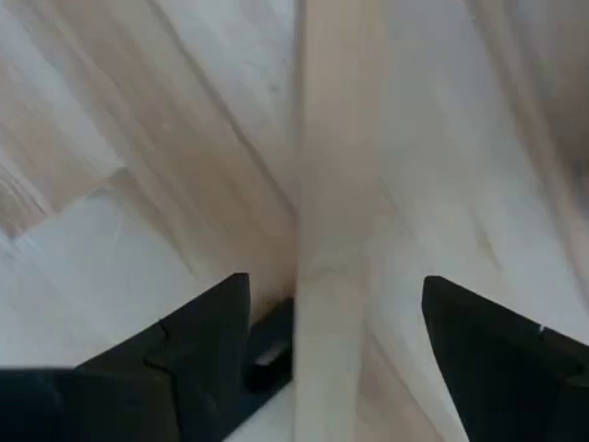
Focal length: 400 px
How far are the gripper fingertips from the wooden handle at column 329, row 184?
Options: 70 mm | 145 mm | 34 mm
34 mm

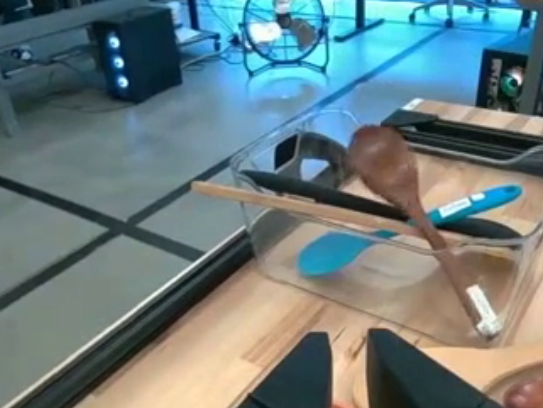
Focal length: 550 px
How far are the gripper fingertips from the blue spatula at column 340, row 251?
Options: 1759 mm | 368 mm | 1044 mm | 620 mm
368 mm

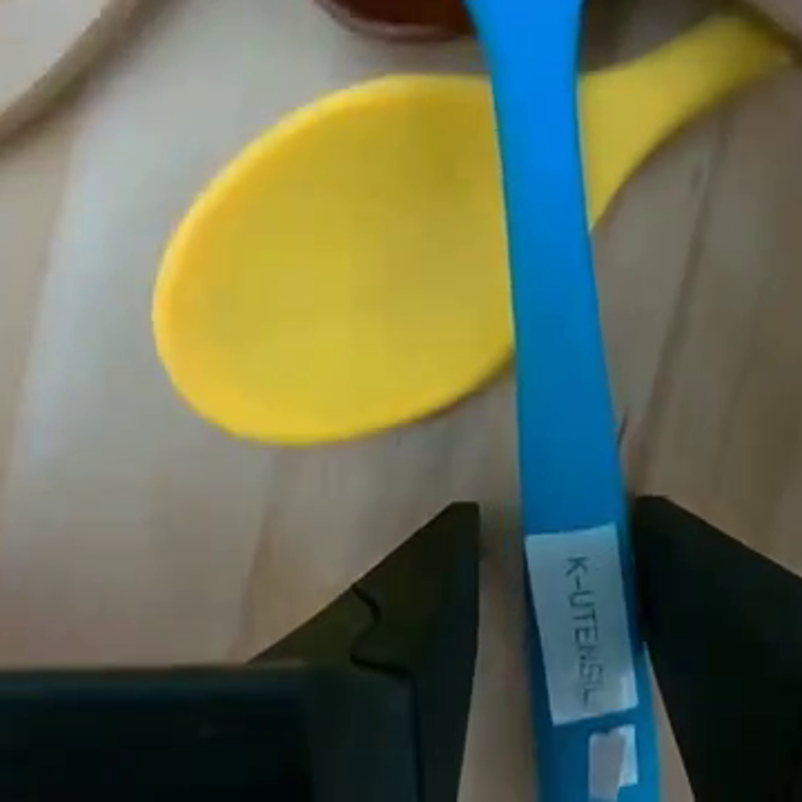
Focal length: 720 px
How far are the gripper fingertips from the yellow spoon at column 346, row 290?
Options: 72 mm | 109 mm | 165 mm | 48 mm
48 mm

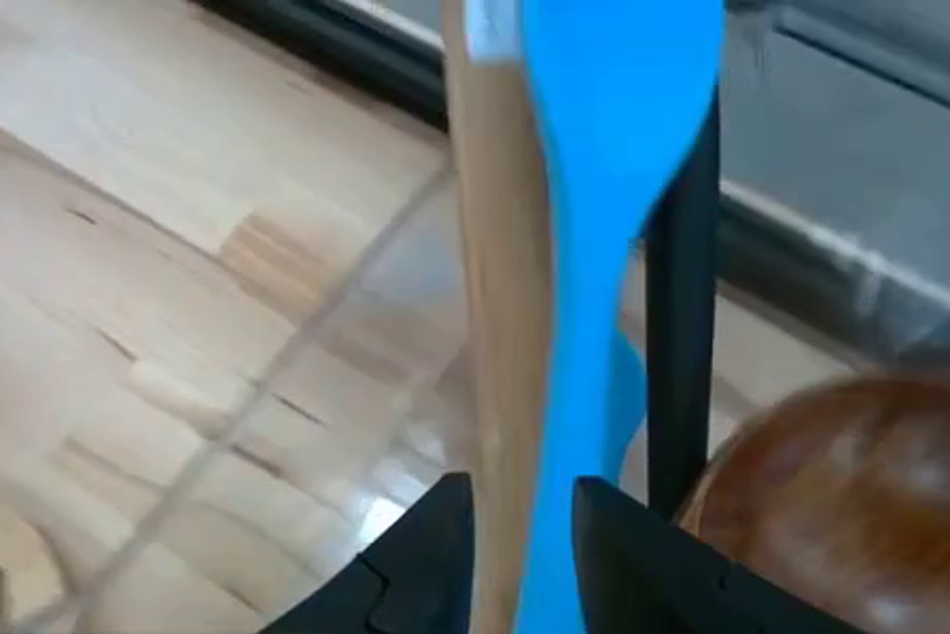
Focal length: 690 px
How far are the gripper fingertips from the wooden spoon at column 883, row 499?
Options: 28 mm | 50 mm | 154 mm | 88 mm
88 mm

